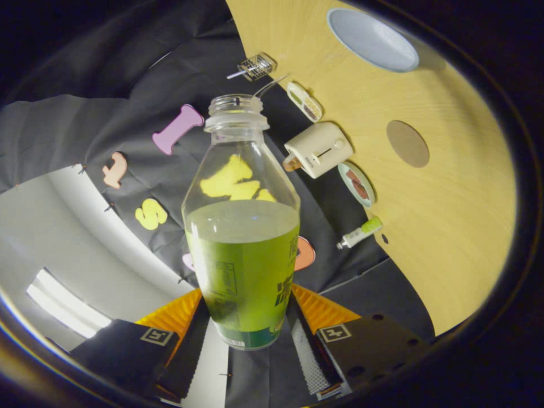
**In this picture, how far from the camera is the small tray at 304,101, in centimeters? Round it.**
54

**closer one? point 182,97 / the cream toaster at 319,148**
cream toaster at 319,148

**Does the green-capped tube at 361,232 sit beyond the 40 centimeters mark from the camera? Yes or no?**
Yes

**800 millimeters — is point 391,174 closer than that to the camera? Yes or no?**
Yes

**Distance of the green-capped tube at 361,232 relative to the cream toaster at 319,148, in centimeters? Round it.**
46

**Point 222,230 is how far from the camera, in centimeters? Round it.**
7

